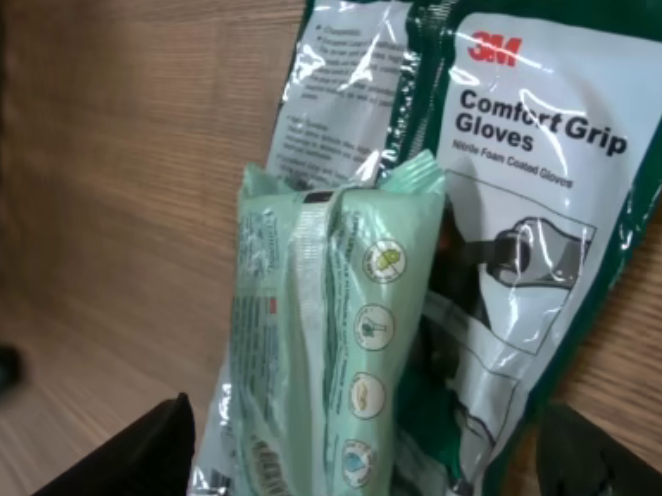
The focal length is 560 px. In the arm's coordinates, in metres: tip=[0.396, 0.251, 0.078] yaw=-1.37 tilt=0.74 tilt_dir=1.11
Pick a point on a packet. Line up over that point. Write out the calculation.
Packet: at (511, 40)
Where the gripper would land: (521, 348)
Error right in the image: about -0.004 m
Error up in the image: about 0.086 m
Image right, in the arm's axes = (cos(yaw), sin(yaw)) = (cos(-1.37), sin(-1.37)) = (0.199, -0.980)
Image up, in the arm's axes = (-sin(yaw), cos(yaw)) = (0.980, 0.199)
Move = error right * image right + error up * image up = -0.004 * (0.199, -0.980) + 0.086 * (0.980, 0.199) = (0.083, 0.021) m
Goal = tip + move = (0.396, 0.251) + (0.083, 0.021) = (0.479, 0.272) m
Length of the move = sqrt(0.083^2 + 0.021^2) = 0.086 m
Lined up to begin with (within 0.02 m)? 0.086 >= 0.02, so no
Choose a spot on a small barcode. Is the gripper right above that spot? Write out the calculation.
Small barcode: at (269, 467)
Where the gripper would land: (521, 348)
Error right in the image: about -0.076 m
Error up in the image: about -0.046 m
Image right, in the arm's axes = (cos(yaw), sin(yaw)) = (cos(-1.37), sin(-1.37)) = (0.199, -0.980)
Image up, in the arm's axes = (-sin(yaw), cos(yaw)) = (0.980, 0.199)
Move = error right * image right + error up * image up = -0.076 * (0.199, -0.980) + (-0.046) * (0.980, 0.199) = (-0.060, 0.065) m
Goal = tip + move = (0.396, 0.251) + (-0.060, 0.065) = (0.336, 0.316) m
Length of the move = sqrt((-0.060)^2 + 0.065^2) = 0.088 m
Lined up (within 0.02 m)? 0.088 >= 0.02, so no
